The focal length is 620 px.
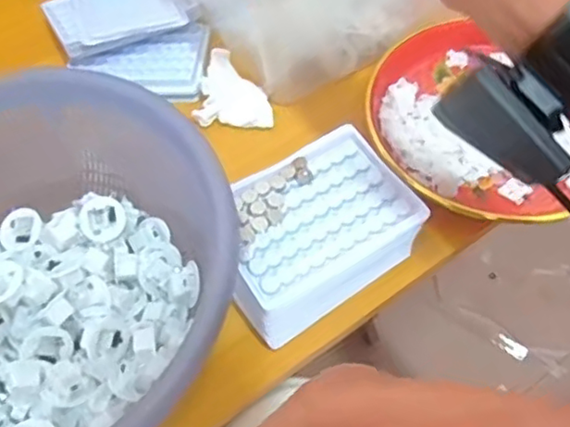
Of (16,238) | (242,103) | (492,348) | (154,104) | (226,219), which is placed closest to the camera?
(226,219)

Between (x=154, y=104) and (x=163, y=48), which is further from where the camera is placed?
(x=163, y=48)

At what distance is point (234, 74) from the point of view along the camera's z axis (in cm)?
55.6

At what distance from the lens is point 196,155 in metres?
0.397

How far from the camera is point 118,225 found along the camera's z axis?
46.1cm

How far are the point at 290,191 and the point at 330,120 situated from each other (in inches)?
5.68

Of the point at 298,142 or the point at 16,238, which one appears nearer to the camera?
the point at 16,238

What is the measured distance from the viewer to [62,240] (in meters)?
0.446

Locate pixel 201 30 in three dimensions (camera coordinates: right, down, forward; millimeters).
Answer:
(-80, -176, 601)

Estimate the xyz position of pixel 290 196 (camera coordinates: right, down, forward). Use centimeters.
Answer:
(0.4, -1.1, 42.9)

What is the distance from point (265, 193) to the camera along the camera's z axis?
16.87 inches

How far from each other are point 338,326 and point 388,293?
48 mm

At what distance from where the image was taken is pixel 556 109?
302mm

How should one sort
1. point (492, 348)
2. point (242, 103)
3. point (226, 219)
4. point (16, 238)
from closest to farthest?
point (226, 219), point (16, 238), point (242, 103), point (492, 348)

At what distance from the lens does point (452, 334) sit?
96.7cm

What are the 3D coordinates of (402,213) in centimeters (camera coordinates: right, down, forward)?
(8.1, 0.0, 42.0)

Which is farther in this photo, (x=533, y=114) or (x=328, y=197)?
(x=328, y=197)

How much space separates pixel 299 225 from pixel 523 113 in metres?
0.167

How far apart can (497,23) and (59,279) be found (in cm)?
31.4

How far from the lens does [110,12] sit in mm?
590

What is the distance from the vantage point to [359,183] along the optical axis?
0.437 metres

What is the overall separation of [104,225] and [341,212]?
6.95 inches

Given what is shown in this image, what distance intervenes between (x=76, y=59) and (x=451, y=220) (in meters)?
0.366
